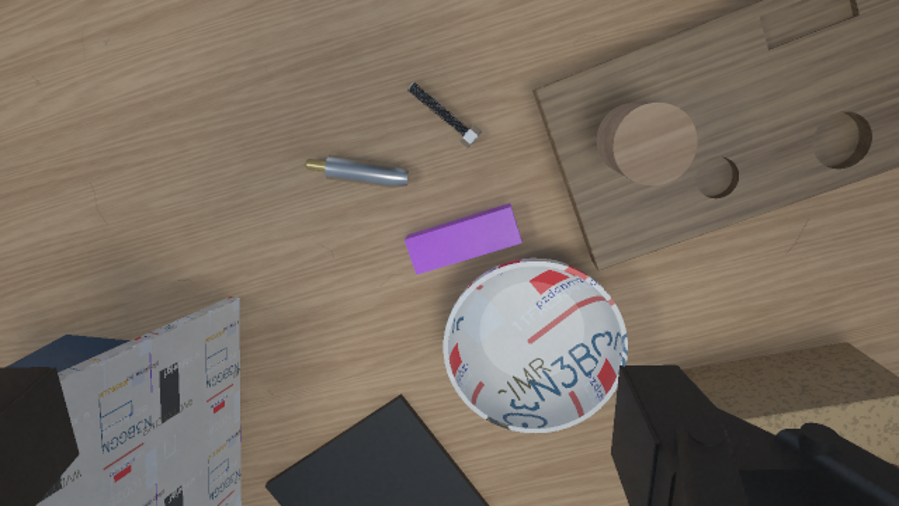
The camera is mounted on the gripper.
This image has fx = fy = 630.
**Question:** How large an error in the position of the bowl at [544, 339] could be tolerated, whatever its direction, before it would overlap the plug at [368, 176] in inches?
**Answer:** 2.2 inches.

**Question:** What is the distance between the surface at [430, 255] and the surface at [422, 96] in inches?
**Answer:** 3.0 inches.

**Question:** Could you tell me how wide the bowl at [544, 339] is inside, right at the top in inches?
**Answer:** 3.2 inches.

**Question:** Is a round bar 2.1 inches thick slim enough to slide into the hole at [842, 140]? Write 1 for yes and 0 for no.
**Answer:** 0

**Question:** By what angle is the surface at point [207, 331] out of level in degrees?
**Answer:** 77°.

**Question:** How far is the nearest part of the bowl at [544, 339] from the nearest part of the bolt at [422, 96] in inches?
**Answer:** 2.3 inches.

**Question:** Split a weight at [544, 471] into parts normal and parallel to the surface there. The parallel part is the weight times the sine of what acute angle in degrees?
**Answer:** 0°.

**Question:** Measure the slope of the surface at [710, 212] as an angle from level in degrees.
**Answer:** 0°.

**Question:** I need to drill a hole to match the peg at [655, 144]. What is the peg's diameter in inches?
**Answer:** 1.2 inches.

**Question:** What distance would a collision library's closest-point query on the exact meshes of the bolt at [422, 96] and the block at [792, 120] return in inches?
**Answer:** 1.1 inches.

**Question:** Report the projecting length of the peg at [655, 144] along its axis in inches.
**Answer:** 1.6 inches.

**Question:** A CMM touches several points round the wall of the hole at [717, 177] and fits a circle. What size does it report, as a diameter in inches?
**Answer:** 0.7 inches.

